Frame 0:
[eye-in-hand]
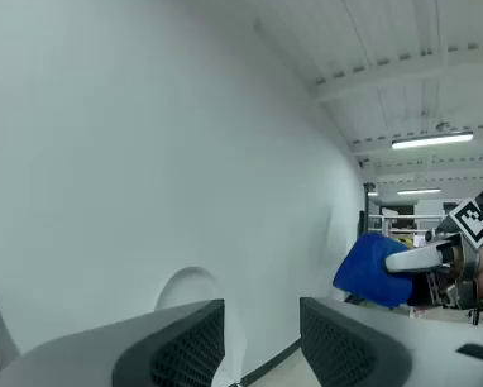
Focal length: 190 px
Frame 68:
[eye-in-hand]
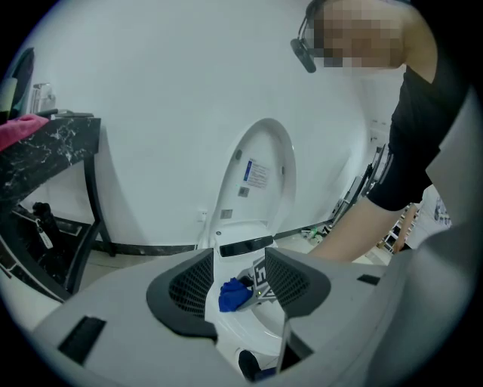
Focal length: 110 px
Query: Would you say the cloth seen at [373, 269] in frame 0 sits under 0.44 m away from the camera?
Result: yep
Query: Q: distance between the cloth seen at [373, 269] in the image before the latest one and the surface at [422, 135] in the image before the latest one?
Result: about 3.04 m
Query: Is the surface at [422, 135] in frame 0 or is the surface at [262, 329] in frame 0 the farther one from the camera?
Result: the surface at [422, 135] in frame 0
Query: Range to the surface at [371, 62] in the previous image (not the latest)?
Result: about 1.32 m
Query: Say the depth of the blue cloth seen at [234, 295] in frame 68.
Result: about 0.25 m
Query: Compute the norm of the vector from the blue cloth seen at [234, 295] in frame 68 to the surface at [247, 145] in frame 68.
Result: about 0.48 m
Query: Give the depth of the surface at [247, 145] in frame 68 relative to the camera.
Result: about 0.39 m
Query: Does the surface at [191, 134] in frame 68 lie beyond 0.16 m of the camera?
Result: yep
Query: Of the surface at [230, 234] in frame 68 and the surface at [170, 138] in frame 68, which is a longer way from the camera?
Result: the surface at [230, 234] in frame 68
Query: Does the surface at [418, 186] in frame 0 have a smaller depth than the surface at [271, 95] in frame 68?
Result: nope
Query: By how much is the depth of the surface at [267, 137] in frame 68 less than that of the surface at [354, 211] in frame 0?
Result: 1.96 m
